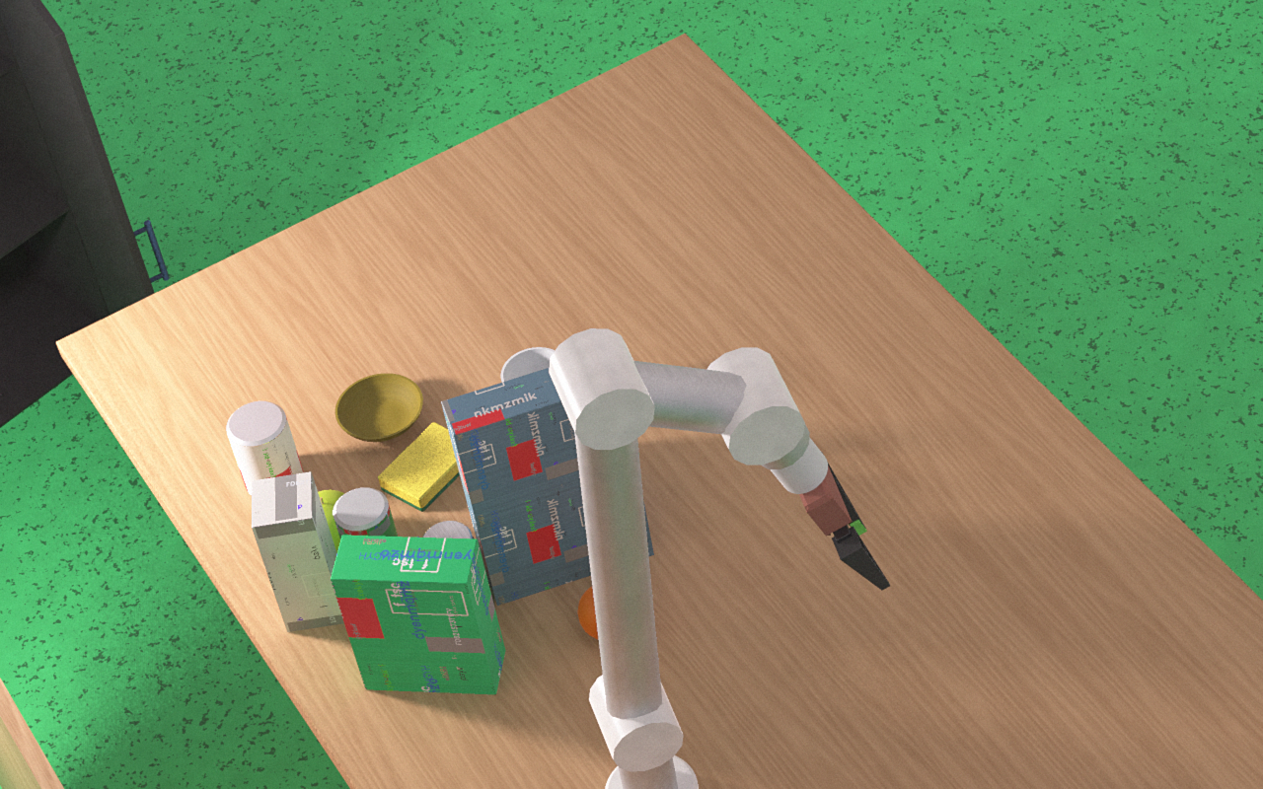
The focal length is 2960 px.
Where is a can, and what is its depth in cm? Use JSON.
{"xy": [262, 442], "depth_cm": 357.5}
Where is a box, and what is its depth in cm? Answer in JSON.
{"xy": [522, 484], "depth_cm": 336.3}
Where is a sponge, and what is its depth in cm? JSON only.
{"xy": [422, 469], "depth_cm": 362.3}
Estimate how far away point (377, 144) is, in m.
5.417
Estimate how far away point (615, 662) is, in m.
3.043
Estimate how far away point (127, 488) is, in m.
4.914
